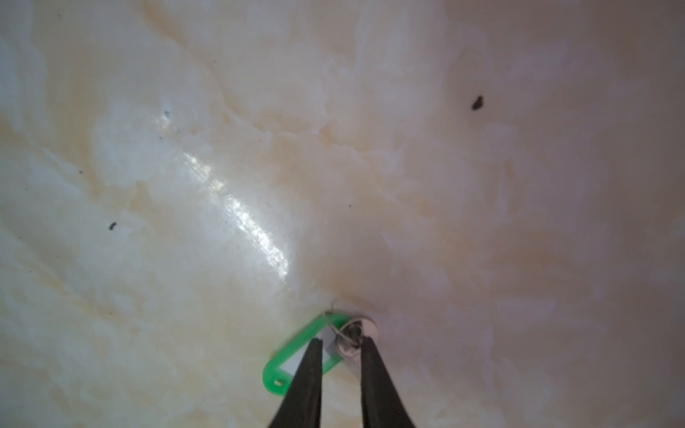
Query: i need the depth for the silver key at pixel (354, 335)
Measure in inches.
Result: I'd say 4.0 inches.
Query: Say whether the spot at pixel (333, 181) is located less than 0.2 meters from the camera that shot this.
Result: Yes
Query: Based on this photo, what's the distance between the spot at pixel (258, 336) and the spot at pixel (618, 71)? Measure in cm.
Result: Somewhere around 15.6 centimeters.
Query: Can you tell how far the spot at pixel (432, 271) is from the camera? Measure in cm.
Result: Looks like 9.4 centimeters.
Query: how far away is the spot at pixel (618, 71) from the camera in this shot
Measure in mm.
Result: Roughly 75 millimeters from the viewpoint.
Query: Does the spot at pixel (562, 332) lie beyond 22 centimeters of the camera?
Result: No
